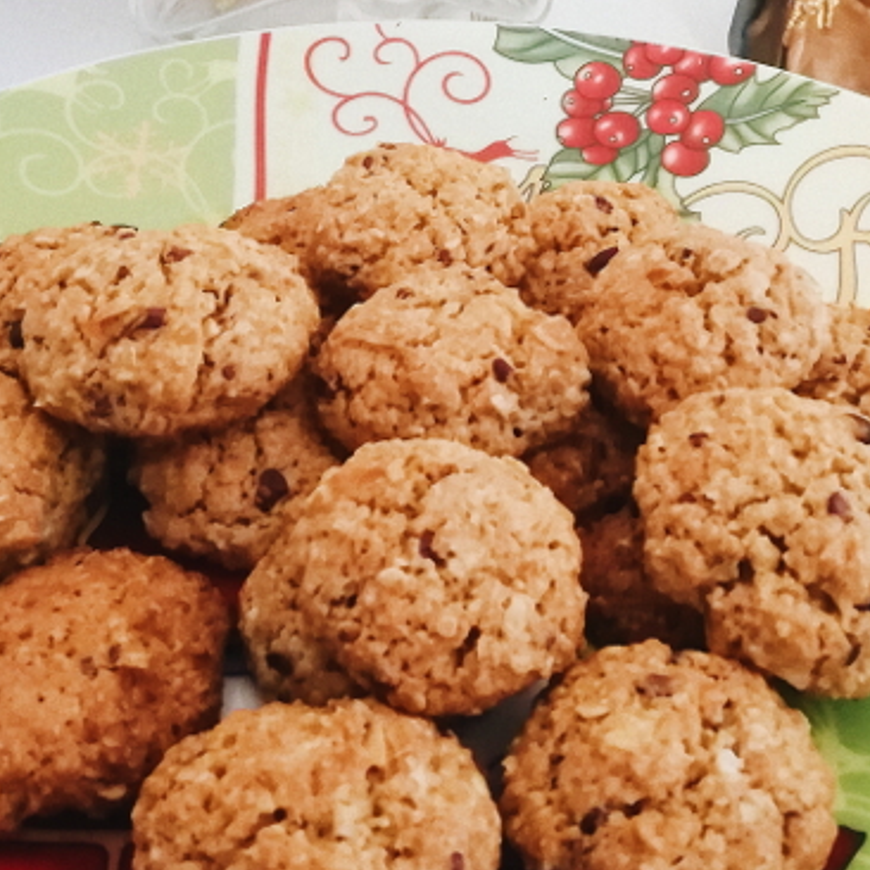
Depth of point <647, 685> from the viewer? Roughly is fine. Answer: ~392 mm.
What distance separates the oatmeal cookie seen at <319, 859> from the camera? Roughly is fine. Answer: ~366 mm.
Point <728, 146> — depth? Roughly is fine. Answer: ~521 mm.
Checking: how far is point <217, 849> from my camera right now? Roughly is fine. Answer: ~368 mm.
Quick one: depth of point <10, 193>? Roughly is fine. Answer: ~504 mm.
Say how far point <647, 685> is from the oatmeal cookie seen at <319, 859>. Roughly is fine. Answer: ~67 mm.
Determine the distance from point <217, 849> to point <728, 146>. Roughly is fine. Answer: ~220 mm.
